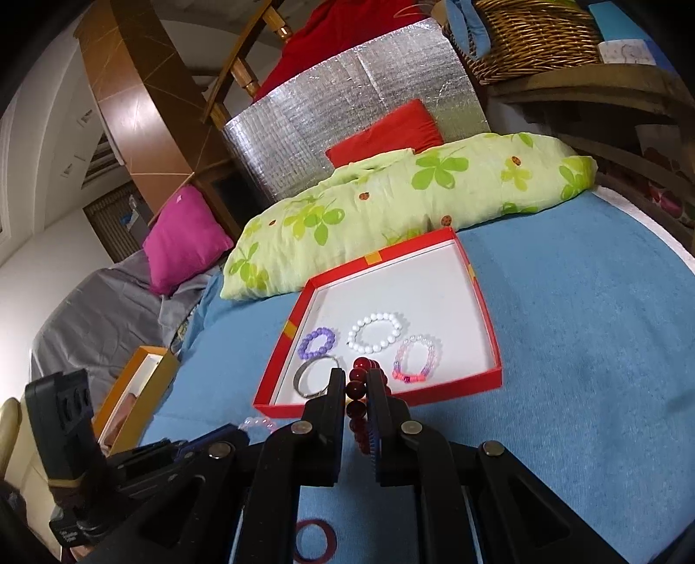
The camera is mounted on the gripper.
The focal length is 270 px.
In the comparison between the surface at 245,470 and the surface at 482,350, the closer to the camera is the surface at 245,470.
Of the surface at 482,185 and the surface at 579,255, the camera is farther from the surface at 482,185.
Of the two, the surface at 474,318 and the surface at 131,357, the one nearest the camera is the surface at 474,318.
The direct distance between the surface at 245,470 and the surface at 474,318 works out to 10.3 inches.
The distance separating the surface at 477,376 and the surface at 482,350 is roughly 2.0 inches.
From where the picture was taken, the surface at 477,376 is about 7.4 inches away.
The surface at 482,185 lies at a distance from the surface at 131,357 of about 38.3 inches.
